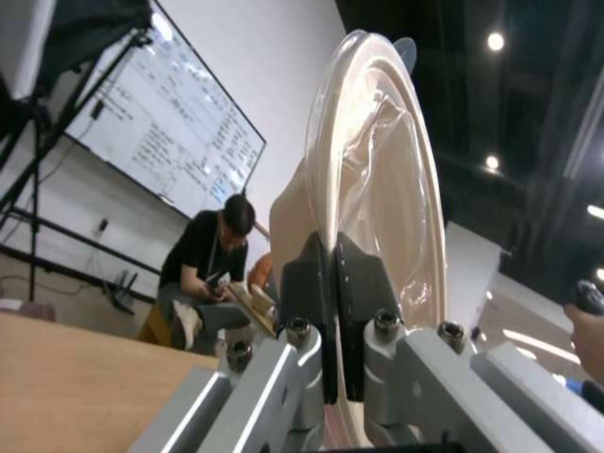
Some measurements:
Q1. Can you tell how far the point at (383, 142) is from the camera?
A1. 0.20 m.

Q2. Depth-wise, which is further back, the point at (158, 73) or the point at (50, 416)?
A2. The point at (158, 73).

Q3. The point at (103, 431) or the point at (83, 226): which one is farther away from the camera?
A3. The point at (83, 226).

